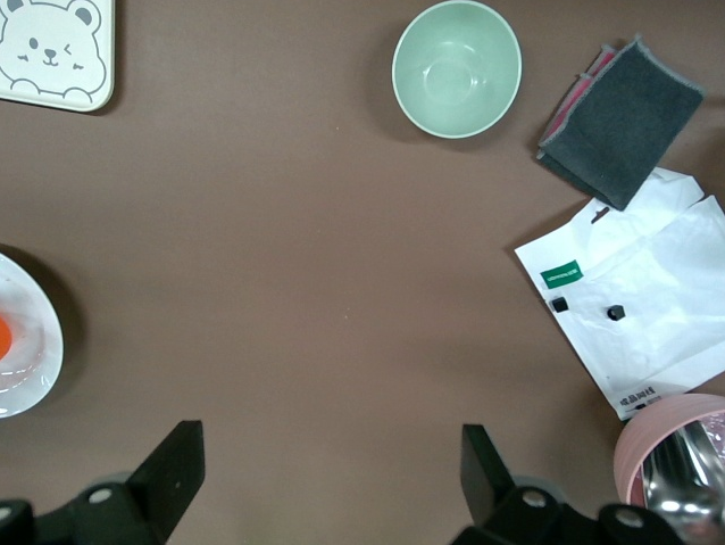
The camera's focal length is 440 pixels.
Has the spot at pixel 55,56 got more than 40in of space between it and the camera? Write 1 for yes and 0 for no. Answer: 0
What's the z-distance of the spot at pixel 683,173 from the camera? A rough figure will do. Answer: 19in
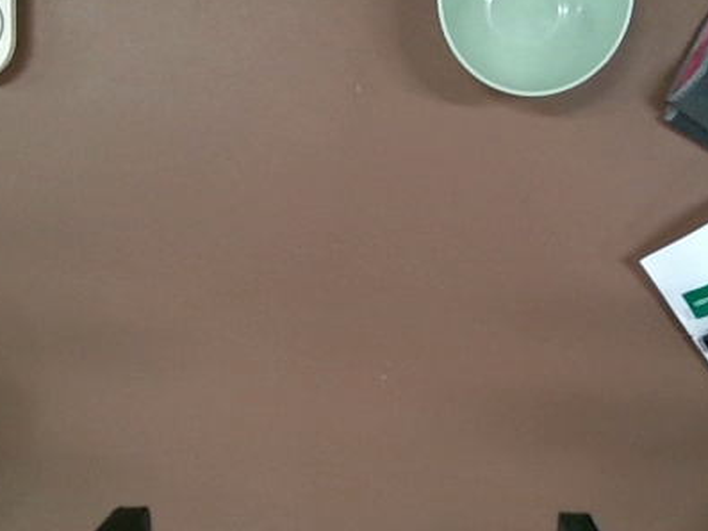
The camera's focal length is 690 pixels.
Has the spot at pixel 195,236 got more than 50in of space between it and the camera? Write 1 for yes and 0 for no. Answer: 0
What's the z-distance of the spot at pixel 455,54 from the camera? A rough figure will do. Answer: 17in
